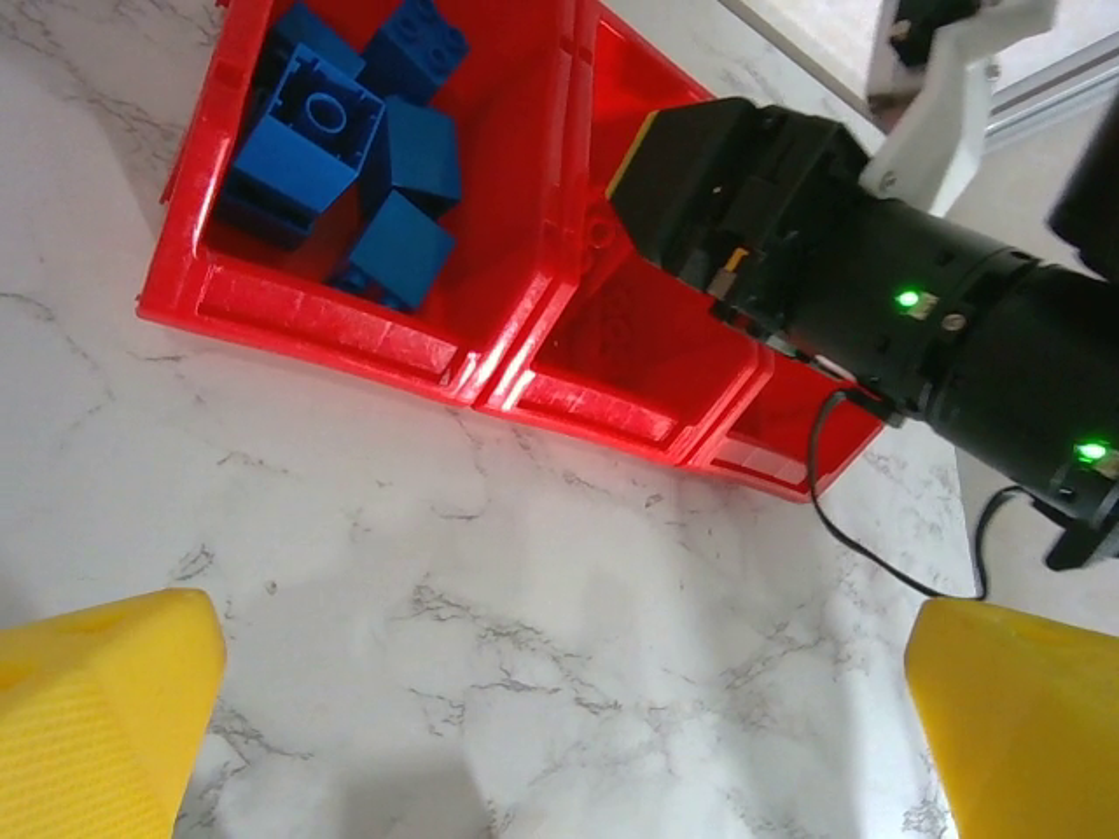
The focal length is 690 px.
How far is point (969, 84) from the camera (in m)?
0.203
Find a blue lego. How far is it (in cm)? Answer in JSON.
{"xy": [397, 257], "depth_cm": 26.1}
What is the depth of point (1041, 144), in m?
0.675
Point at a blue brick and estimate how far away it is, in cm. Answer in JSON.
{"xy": [413, 161], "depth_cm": 27.3}
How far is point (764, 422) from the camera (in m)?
0.422
